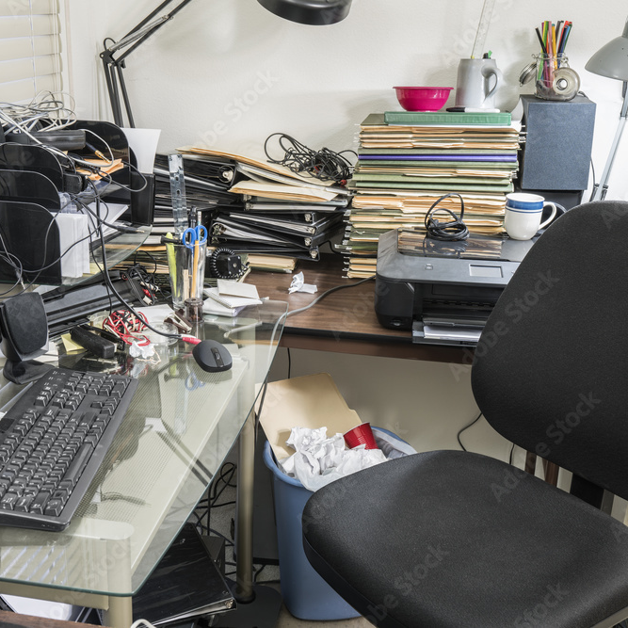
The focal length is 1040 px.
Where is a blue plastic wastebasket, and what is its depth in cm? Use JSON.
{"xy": [291, 552], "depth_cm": 219.1}
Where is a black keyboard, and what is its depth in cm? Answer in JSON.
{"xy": [44, 451], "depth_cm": 152.6}
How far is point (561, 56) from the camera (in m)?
2.279
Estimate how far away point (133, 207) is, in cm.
214.6
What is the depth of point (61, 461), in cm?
150.7
